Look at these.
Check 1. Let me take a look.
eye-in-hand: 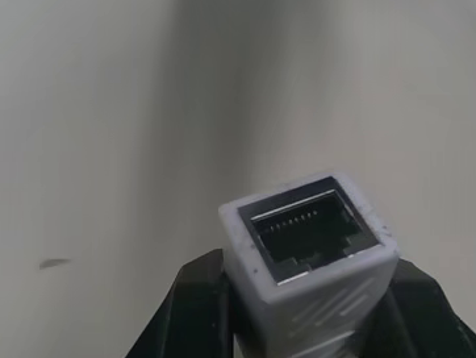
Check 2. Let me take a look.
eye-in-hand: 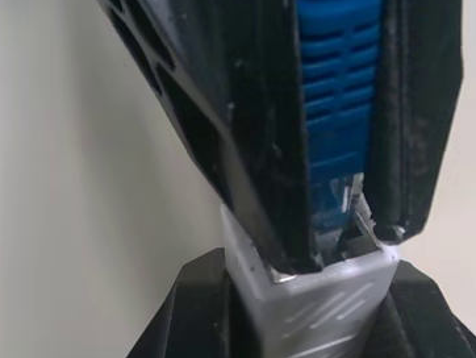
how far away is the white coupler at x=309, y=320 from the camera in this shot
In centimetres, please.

7 cm.

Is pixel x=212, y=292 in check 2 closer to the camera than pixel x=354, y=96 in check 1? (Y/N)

Y.

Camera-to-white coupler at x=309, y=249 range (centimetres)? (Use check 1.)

7 cm.

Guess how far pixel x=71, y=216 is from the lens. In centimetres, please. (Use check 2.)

11 cm.

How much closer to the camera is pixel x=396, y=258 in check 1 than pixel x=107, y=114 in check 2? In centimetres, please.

6 cm.

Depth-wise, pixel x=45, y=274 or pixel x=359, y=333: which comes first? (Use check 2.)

Pixel x=359, y=333.

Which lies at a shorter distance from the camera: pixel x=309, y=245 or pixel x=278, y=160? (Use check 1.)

Pixel x=309, y=245.

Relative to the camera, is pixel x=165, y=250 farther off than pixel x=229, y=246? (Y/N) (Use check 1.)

Y.

